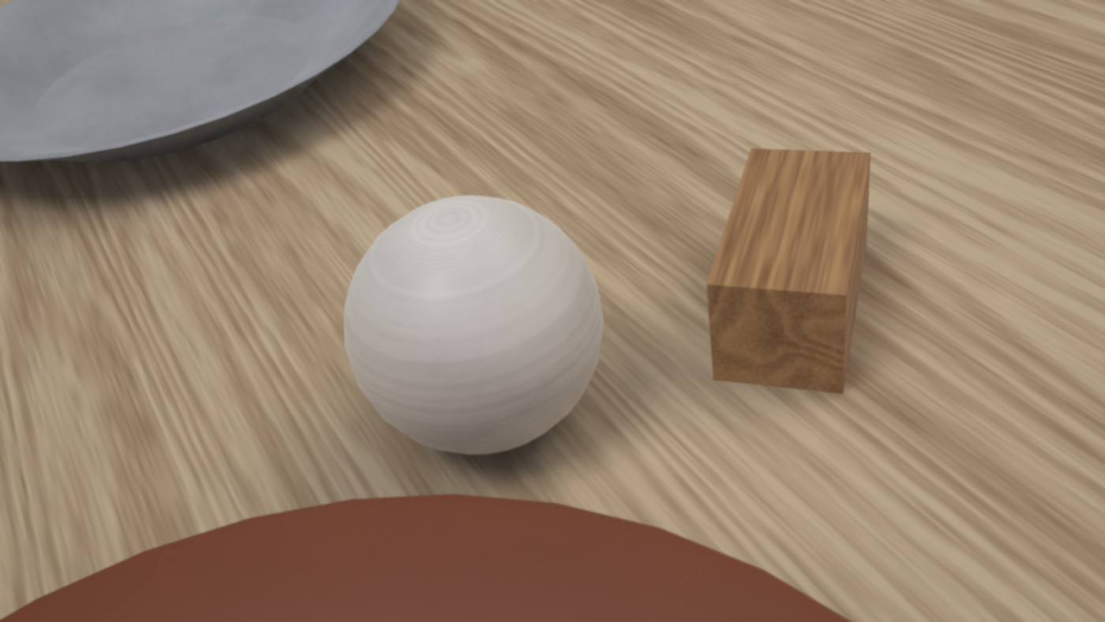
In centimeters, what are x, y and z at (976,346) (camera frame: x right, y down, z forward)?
(9.7, 0.8, 24.4)

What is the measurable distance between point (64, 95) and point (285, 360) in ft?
0.704

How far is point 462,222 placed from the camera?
0.698ft

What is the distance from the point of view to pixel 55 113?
1.345 feet

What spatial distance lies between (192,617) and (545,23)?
0.936ft

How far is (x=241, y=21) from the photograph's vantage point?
0.456m

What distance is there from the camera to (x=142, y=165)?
37.4 cm

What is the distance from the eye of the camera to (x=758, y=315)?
23.1 cm

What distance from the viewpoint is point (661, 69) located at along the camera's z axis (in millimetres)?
373

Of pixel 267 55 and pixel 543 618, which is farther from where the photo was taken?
pixel 267 55

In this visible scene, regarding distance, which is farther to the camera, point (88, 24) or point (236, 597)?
point (88, 24)

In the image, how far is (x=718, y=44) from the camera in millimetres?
382

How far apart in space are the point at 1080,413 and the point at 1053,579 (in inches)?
1.77

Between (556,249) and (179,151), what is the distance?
0.702 ft

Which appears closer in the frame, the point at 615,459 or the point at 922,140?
the point at 615,459

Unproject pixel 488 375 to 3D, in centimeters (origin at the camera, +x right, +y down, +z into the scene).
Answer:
(-1.2, 1.2, 20.6)

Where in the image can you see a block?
(790,270)

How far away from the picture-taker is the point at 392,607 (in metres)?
0.195
